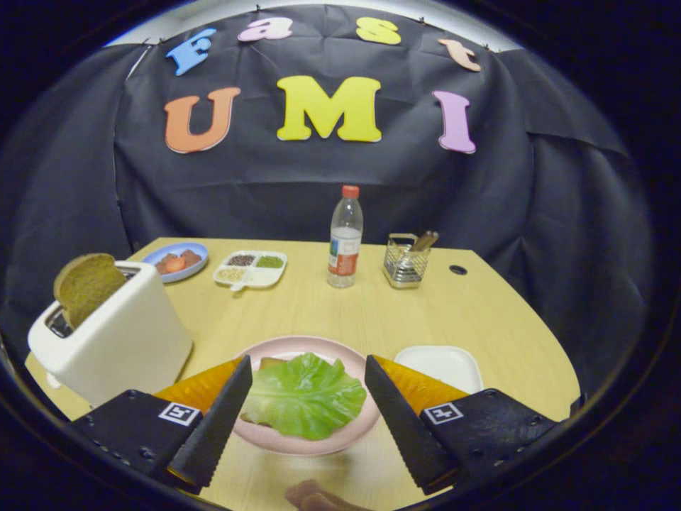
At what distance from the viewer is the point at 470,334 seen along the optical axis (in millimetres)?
357

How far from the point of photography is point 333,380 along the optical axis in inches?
9.01

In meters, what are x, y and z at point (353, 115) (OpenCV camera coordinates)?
(0.061, -0.558, 0.649)

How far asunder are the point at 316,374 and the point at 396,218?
0.717 metres

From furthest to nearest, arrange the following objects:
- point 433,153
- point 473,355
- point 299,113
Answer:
1. point 433,153
2. point 299,113
3. point 473,355

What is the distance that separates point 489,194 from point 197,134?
1.171 metres

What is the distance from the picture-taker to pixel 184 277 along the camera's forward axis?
17.37 inches

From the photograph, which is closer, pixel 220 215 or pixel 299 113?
pixel 299 113

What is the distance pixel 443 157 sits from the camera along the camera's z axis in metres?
0.721

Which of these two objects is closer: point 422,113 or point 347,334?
point 347,334

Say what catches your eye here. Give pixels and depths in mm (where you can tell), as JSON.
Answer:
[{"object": "white toaster", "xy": [119, 336]}, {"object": "white tray", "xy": [441, 364], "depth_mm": 288}, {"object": "wire basket", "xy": [406, 261]}, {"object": "pink plate", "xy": [289, 439]}, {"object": "white divided dish", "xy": [250, 269], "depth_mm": 501}, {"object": "green lettuce leaf", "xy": [305, 396], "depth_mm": 202}]

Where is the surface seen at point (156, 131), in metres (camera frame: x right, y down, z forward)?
(-0.703, -0.581, 0.533)

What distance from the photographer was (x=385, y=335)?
360mm

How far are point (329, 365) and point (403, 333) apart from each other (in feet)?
0.538

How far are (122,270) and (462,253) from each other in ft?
3.039

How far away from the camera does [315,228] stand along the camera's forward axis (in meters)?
0.821

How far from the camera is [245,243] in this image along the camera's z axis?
70.7cm

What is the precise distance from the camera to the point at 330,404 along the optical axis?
0.195m
